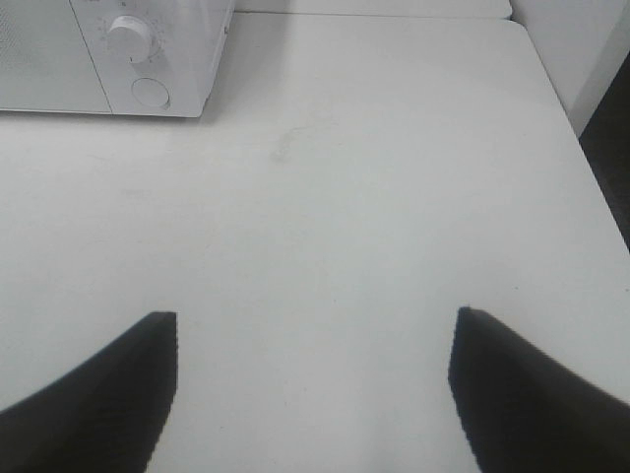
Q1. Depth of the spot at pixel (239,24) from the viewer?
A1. ~65.6 centimeters

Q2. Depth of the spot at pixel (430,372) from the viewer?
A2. ~35.6 centimeters

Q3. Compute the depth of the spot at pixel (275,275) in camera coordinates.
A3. ~40.7 centimeters

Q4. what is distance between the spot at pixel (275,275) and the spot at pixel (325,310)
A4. ~5.3 centimeters

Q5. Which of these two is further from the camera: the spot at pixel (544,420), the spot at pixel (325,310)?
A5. The spot at pixel (325,310)

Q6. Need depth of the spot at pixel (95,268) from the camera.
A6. ~40.8 centimeters

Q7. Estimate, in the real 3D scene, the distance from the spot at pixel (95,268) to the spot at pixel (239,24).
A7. ~39.6 centimeters

